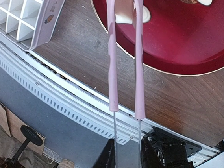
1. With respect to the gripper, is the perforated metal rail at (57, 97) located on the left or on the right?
left
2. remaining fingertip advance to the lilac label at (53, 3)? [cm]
about 13.7 cm
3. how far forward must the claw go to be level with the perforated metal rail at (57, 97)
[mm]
about 181 mm
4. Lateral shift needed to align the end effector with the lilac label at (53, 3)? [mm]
116 mm to the left
